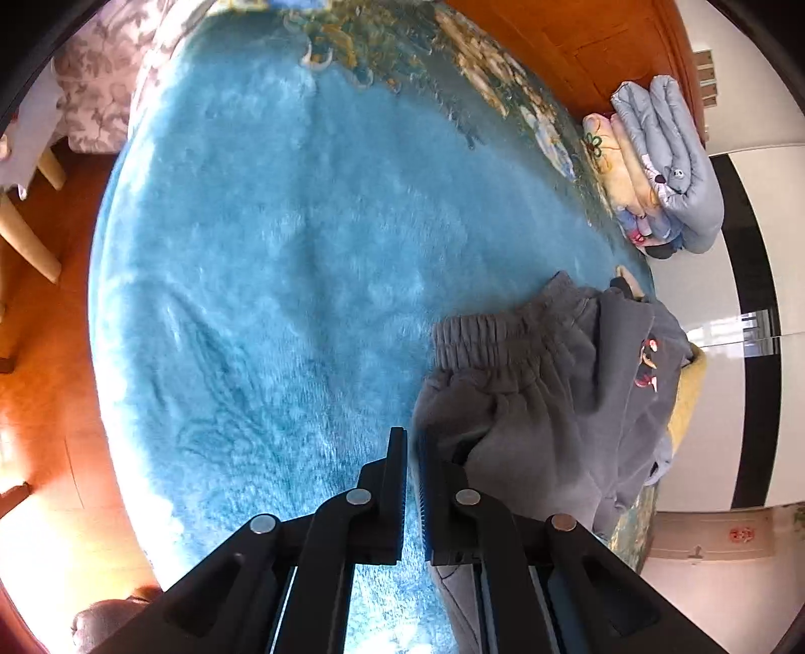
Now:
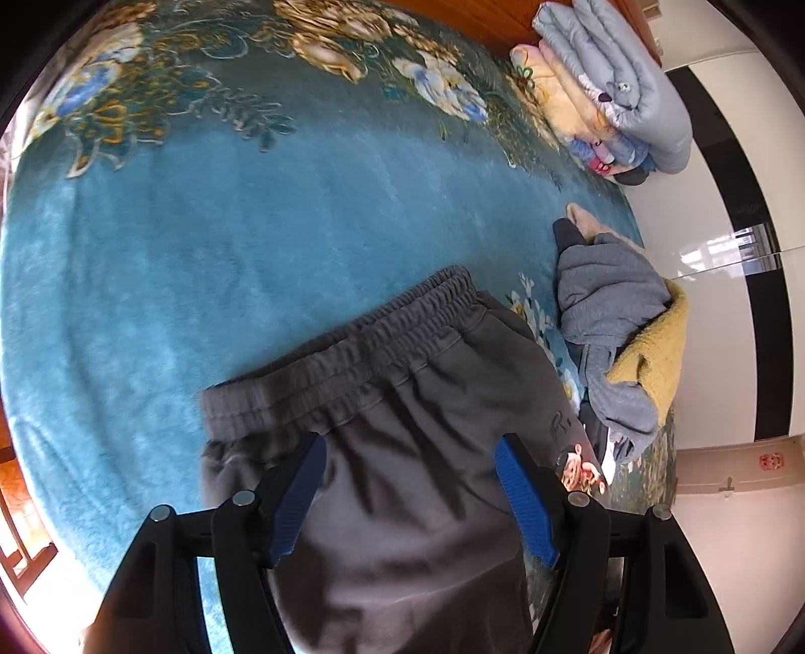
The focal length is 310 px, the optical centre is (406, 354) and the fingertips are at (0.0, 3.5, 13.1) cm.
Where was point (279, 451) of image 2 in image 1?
[508, 382]
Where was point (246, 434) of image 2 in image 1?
[477, 364]
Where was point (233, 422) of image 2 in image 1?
[470, 350]
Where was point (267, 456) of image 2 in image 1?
[497, 385]
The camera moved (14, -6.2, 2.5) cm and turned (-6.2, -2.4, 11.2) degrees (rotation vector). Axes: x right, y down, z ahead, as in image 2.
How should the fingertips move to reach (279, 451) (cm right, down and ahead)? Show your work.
Same point in image 1: (508, 382)
Lens distortion: small
With the camera's turn undone = (508, 382) rotated by (6.2, 2.4, -11.2) degrees = (523, 327)
Shift in x = 523 − 279 = 244 px
Pixels from centre = 523 − 406 = 117 px
Depth = (focal length × move right − pixels from centre × move ahead) ÷ shift = (310 × 14 − 117 × 2.5) ÷ 244 = (4340 − 292.5) ÷ 244 = 4047.5 ÷ 244 = 16.6 cm
Right of the camera ≈ -7.5 cm
Down from the camera ≈ 5.7 cm
From the fingertips = (right, down, depth) − fingertips = (-7.5, 5.7, 16.6) − (0.0, 3.5, 13.1) = (-7.5, 2.2, 3.5) cm
Between the fingers? no
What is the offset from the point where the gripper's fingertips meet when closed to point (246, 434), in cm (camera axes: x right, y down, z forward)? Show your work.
Same point in image 1: (477, 364)
Lens distortion: too large to triangulate
Depth by eye ≈ 15.2 cm
Right of the camera ≈ -8.9 cm
Down from the camera ≈ 4.5 cm
From the fingertips = (right, down, depth) − fingertips = (-8.9, 4.5, 15.2) − (0.0, 3.5, 13.1) = (-8.9, 1.0, 2.1) cm
Between the fingers? no
